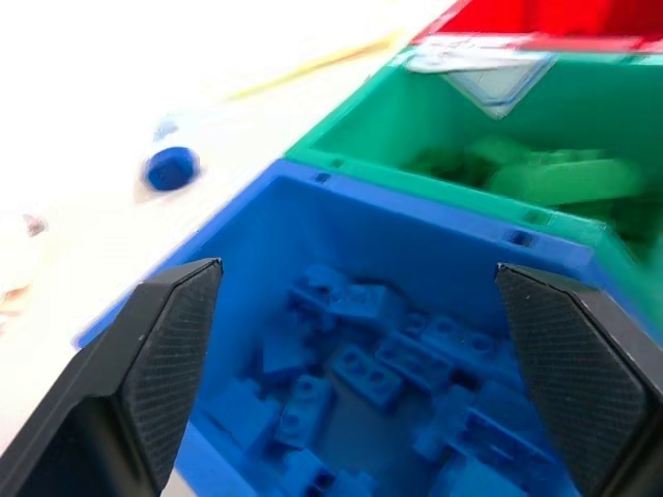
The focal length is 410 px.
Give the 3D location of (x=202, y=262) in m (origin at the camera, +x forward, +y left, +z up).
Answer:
(0.094, 0.030, -0.003)

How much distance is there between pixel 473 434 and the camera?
159 mm

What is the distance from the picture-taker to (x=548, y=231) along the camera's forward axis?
0.138m

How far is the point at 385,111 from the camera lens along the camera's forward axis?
25.4 centimetres

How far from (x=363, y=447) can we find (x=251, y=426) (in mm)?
51

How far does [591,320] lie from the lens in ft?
0.224

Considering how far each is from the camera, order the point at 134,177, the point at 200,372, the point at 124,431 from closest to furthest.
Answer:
the point at 124,431 < the point at 200,372 < the point at 134,177

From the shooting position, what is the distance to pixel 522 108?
9.37 inches

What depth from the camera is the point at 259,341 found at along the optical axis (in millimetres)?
227

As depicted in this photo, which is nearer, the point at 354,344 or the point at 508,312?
the point at 508,312

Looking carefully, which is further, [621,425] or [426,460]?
[426,460]

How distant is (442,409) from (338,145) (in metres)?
0.148

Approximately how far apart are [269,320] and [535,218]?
0.145m

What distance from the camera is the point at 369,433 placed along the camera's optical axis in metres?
0.184

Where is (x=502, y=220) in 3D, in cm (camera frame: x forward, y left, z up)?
(14.8, -6.3, 1.1)

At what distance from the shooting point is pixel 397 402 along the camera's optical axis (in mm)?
191

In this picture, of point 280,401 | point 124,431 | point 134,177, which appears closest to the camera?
point 124,431

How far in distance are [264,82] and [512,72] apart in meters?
0.378

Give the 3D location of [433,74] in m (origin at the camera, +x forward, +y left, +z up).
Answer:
(0.254, -0.065, 0.111)

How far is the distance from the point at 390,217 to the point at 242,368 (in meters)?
0.116

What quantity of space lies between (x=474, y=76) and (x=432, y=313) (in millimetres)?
150

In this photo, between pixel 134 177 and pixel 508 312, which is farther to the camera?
pixel 134 177

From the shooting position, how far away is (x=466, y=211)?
157mm
